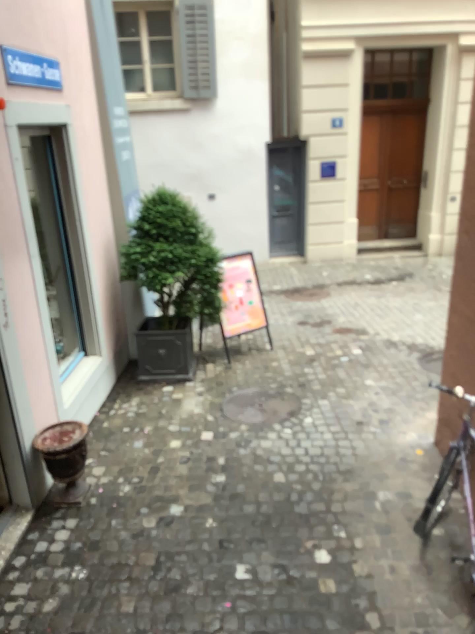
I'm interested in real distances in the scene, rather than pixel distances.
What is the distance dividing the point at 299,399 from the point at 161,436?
1297 millimetres

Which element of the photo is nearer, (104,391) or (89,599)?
(89,599)

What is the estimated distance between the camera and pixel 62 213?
4387 mm

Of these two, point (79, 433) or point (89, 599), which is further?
point (79, 433)

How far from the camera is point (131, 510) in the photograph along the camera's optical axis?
3400mm

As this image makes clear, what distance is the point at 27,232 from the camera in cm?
334

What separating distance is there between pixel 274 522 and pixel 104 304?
264cm

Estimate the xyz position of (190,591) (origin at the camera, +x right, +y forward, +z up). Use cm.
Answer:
(-25, 278, -150)

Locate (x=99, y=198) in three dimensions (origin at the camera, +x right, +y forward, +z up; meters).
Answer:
(-1.29, 4.88, 1.05)

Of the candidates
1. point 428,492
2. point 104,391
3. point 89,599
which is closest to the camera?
point 89,599

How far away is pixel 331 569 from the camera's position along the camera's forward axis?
2859mm

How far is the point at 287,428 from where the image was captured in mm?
4227

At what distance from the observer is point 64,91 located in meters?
4.11

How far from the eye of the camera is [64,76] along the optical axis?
4098mm

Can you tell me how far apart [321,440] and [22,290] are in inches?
95.4

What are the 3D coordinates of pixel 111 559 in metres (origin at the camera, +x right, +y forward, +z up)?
(-0.72, 3.01, -1.44)

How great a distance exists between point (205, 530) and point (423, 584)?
126 cm

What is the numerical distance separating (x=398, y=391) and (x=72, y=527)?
299 centimetres

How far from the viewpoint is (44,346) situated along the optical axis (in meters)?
3.63

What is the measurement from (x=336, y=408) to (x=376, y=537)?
1.51 meters

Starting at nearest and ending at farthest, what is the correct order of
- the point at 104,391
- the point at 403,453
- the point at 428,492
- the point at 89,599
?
the point at 89,599 → the point at 428,492 → the point at 403,453 → the point at 104,391

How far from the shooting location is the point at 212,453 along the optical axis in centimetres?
394
